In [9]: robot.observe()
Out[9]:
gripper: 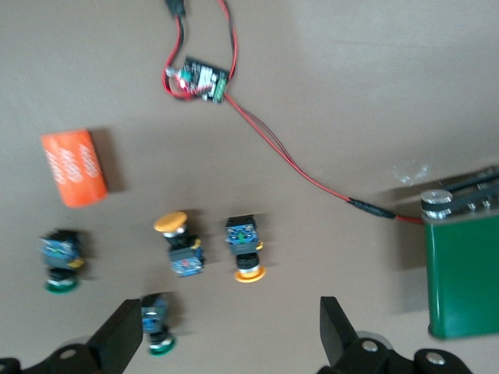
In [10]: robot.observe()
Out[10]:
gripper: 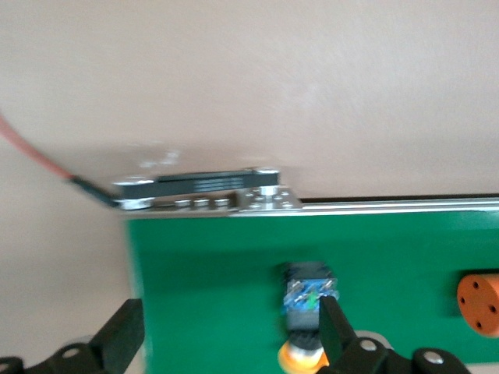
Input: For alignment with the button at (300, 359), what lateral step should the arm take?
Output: right by 4.7 cm
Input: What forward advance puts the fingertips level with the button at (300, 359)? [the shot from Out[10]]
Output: 5.8 cm
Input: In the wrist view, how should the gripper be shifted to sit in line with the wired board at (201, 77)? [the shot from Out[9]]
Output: left by 4.3 cm and up by 16.6 cm
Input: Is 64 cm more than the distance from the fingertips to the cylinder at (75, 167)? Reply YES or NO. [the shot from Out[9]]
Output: YES
